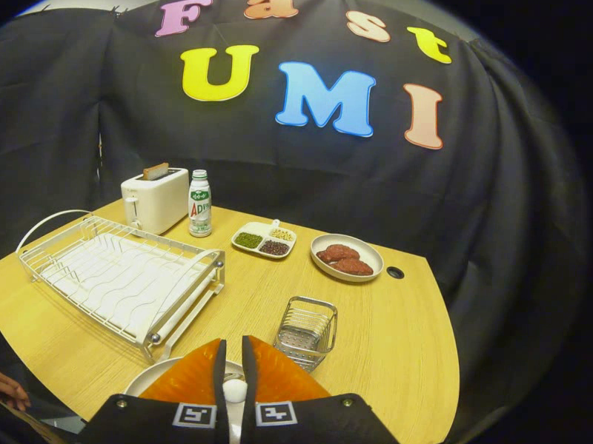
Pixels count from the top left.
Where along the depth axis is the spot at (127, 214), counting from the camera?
Roughly 20.5in.
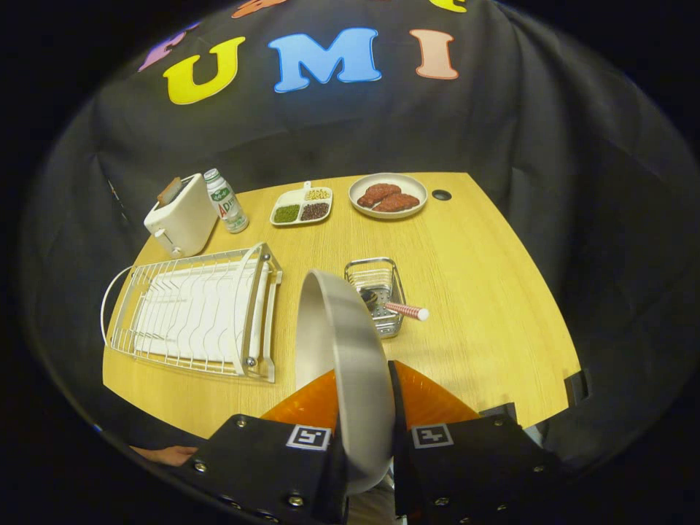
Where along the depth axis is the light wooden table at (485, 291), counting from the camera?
Roughly 14.8in.
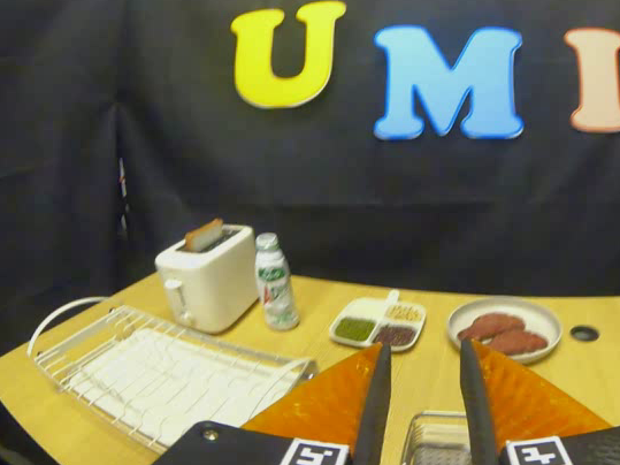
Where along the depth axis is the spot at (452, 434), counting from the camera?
Roughly 15.0in.
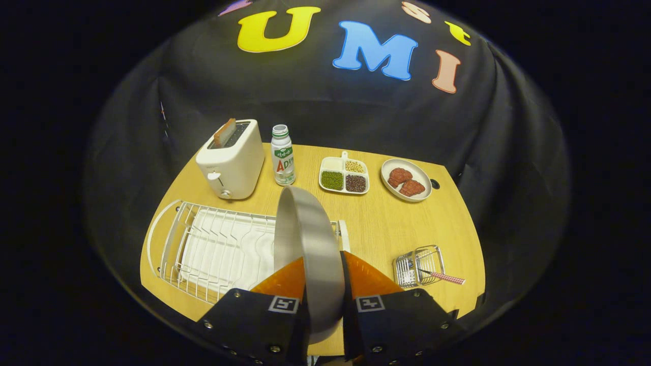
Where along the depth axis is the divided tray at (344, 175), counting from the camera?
Roughly 20.7in.
